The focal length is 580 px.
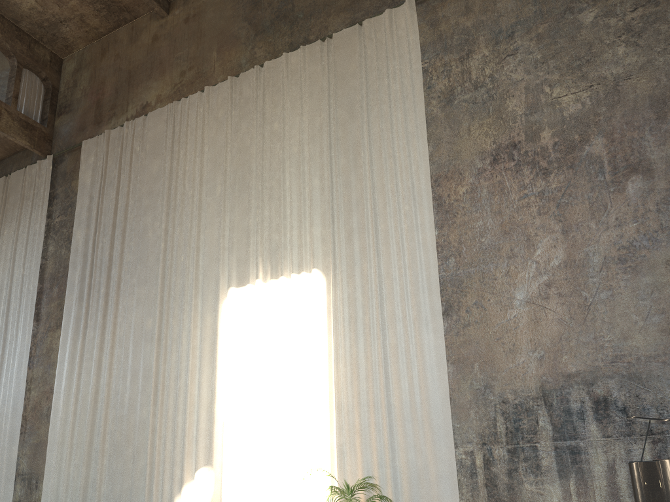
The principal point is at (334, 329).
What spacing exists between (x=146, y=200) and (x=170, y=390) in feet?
12.8

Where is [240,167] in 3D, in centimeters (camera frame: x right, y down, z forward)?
(-166, -285, 1011)

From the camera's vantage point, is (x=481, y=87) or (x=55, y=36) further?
(x=55, y=36)

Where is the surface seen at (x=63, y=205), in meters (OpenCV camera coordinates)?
(-5.94, -2.70, 12.60)

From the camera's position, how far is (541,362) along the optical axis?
708 centimetres

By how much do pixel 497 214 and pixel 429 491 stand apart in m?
3.79

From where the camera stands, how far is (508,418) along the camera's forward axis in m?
7.10

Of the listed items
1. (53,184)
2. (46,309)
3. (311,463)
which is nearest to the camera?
(311,463)

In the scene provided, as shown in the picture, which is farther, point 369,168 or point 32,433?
point 32,433

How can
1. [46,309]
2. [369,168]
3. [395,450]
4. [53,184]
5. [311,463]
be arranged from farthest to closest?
[53,184]
[46,309]
[369,168]
[311,463]
[395,450]

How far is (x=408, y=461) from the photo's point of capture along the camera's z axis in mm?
7399

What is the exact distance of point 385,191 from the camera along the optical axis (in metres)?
8.52

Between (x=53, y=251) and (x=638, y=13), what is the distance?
37.5 ft

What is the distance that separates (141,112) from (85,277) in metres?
3.68

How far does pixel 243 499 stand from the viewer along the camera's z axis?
842 centimetres

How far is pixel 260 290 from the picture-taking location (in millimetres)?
9168

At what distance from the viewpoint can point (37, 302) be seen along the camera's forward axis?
12218 millimetres

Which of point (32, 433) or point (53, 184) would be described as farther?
point (53, 184)

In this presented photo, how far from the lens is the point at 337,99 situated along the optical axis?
941 cm

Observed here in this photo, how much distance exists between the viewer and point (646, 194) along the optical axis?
6966 mm

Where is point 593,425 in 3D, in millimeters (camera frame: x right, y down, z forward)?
(2980, 1123, 6639)

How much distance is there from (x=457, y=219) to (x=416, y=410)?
275 cm

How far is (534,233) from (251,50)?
6.76 metres
